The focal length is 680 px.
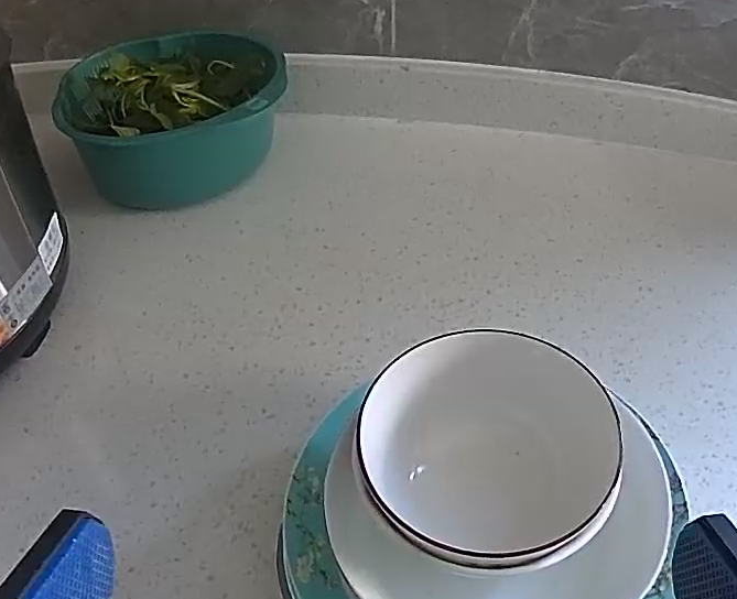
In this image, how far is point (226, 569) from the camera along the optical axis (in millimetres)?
342

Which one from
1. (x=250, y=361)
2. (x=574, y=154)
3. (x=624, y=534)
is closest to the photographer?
(x=624, y=534)

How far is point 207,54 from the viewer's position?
603 millimetres

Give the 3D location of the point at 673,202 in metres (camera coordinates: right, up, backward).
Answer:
(0.265, 0.088, -0.553)

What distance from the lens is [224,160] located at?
536 millimetres

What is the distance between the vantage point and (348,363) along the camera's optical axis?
44.3cm

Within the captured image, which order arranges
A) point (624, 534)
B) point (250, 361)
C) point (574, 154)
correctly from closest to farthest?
point (624, 534) < point (250, 361) < point (574, 154)

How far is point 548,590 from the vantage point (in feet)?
0.787

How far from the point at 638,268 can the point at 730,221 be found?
0.123 meters

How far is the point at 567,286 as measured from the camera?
19.10 inches

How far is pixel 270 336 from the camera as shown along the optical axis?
18.19 inches

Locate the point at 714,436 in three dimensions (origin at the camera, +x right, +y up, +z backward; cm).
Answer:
(22.0, -8.5, -39.1)

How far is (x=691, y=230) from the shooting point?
527 millimetres

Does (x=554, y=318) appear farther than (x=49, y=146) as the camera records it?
No

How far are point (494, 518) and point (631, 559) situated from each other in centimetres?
6.0

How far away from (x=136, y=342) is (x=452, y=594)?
0.304 metres

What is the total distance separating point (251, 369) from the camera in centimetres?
44.2

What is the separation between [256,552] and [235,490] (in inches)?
1.66

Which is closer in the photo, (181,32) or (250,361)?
(250,361)

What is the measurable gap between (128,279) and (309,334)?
6.19 inches

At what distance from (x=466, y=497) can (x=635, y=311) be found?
0.274 metres

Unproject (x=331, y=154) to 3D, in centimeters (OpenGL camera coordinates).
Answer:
(-3.4, 13.0, -60.7)

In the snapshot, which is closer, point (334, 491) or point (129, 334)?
point (334, 491)
